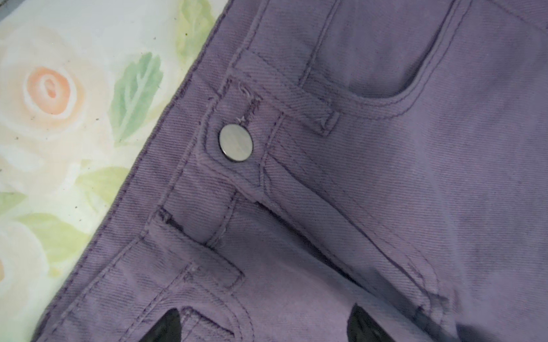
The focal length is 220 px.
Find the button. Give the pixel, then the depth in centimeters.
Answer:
(235, 143), 12.1 centimeters

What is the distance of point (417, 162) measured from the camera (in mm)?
132

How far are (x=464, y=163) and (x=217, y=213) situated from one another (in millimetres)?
147

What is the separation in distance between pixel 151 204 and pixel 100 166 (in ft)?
0.110

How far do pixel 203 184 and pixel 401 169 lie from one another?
0.368ft

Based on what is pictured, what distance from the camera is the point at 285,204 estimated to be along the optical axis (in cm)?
12.3

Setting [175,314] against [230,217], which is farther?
[230,217]

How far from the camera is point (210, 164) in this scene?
117 mm

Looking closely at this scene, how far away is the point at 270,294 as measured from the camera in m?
0.120

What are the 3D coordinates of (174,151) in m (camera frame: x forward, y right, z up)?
(0.122, -0.056, 0.010)

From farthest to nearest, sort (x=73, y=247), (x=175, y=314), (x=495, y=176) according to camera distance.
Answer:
(x=495, y=176) → (x=73, y=247) → (x=175, y=314)

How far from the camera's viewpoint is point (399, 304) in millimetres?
129

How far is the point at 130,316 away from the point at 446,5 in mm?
248

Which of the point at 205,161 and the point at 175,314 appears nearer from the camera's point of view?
the point at 175,314

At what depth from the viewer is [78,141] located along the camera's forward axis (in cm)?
11.6

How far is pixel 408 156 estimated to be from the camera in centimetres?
13.1

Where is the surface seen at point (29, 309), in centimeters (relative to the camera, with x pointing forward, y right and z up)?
(11.1, -13.4, -7.0)

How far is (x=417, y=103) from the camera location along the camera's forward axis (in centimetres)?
13.4
